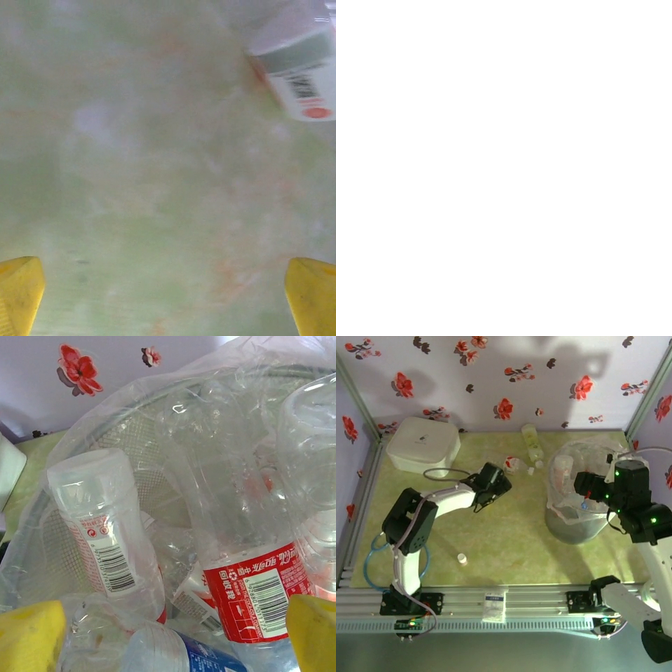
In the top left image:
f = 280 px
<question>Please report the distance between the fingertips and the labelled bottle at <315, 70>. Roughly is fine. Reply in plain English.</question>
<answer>Approximately 107mm.</answer>
